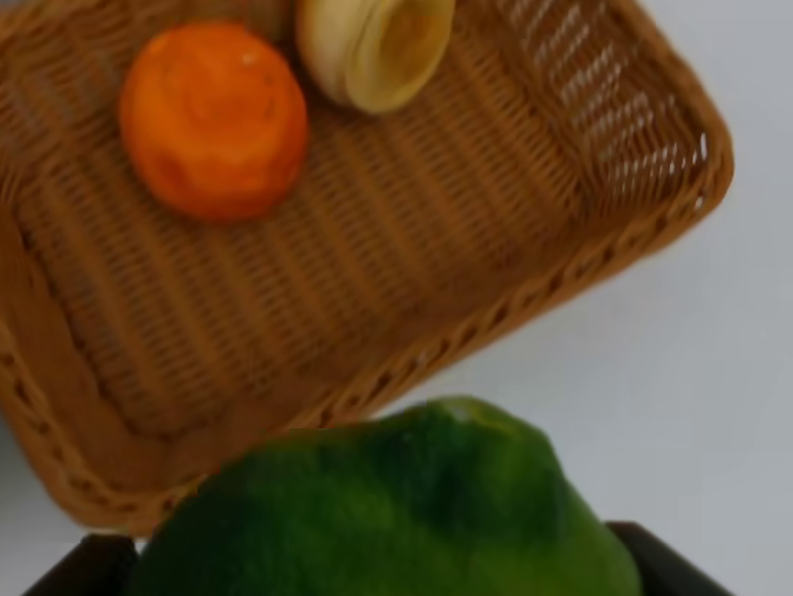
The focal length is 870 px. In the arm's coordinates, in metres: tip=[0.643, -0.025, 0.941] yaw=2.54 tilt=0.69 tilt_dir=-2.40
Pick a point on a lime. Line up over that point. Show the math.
Lime: pixel (384, 558)
Spot straight below the gripper: (365, 554)
Error right in the picture ≈ -0.009 m (measured in the arm's xy plane; from this camera angle, the point appears right of the landing spot)
Error up in the picture ≈ -0.001 m
Picture right, in the arm's axes = (cos(yaw), sin(yaw)) = (cos(2.54), sin(2.54)) = (-0.824, 0.566)
Picture up, in the arm's axes = (-sin(yaw), cos(yaw)) = (-0.566, -0.824)
Move = error right · picture right + error up · picture up = -0.009 · (-0.824, 0.566) + (-0.001) · (-0.566, -0.824) = (0.008, -0.004) m
Target = tip + move = (0.643, -0.025) + (0.008, -0.004) = (0.651, -0.029) m
Distance to move = √(0.008² + (-0.004)²) = 0.009 m
Lined up to begin with (within 0.02 m)? 0.009 < 0.02, so yes
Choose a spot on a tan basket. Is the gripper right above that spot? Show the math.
Tan basket: pixel (5, 366)
Spot straight below the gripper: (365, 554)
Error right in the picture ≈ -0.084 m
Error up in the picture ≈ 0.065 m
Picture right, in the arm's axes = (cos(yaw), sin(yaw)) = (cos(2.54), sin(2.54)) = (-0.824, 0.566)
Picture up, in the arm's axes = (-sin(yaw), cos(yaw)) = (-0.566, -0.824)
Move = error right · picture right + error up · picture up = -0.084 · (-0.824, 0.566) + 0.065 · (-0.566, -0.824) = (0.032, -0.101) m
Target = tip + move = (0.643, -0.025) + (0.032, -0.101) = (0.675, -0.126) m
Distance to move = √(0.032² + (-0.101)²) = 0.106 m
Lined up (within 0.02 m)? 0.106 ≥ 0.02, so no
